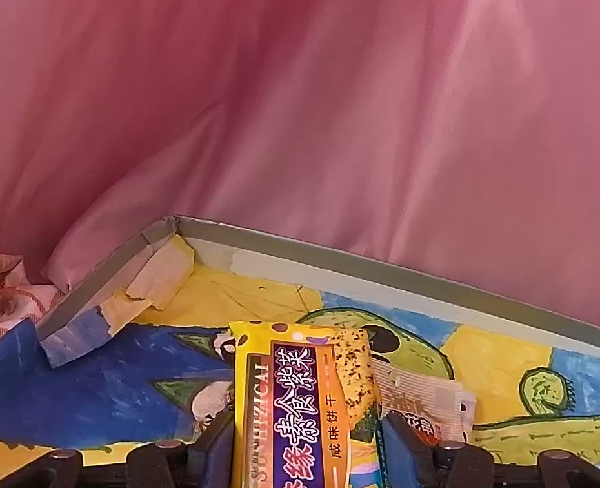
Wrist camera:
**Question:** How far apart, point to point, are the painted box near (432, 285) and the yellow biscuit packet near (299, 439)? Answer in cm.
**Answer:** 18.1

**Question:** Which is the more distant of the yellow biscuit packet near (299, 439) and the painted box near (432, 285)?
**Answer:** painted box

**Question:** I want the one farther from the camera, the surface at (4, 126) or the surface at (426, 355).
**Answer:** surface at (426, 355)

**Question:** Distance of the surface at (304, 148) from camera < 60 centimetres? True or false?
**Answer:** True

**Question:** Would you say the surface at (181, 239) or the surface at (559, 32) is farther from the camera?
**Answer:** surface at (181, 239)

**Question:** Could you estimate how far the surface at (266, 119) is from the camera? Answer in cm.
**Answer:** 32.1

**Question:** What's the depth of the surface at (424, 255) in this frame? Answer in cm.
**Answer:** 29.2

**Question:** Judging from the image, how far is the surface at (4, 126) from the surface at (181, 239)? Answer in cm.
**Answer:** 14.2

